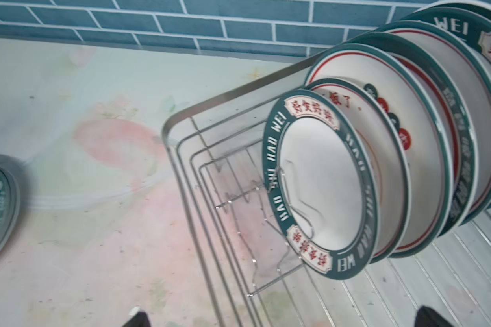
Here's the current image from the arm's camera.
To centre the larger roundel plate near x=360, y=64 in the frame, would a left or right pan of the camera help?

right

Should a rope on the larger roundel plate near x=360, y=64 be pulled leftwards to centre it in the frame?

yes

